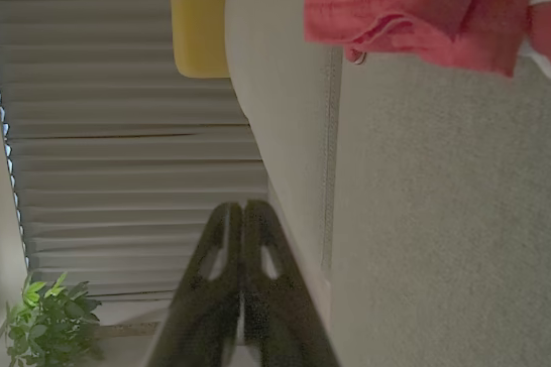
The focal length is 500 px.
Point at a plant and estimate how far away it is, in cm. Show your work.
Position in the image: (50, 320)
Endpoints: (8, 336), (94, 333)
Size in pixels = √((94 − 8)² + (336 − 333)²) = 86 px
Actual size ≈ 59.9 cm
Depth = focal length × actual size ÷ size in pixels = 500 × 59.9 ÷ 86 = 348.3 cm
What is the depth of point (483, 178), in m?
0.196
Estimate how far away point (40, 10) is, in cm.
365.7
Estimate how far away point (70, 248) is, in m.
4.298
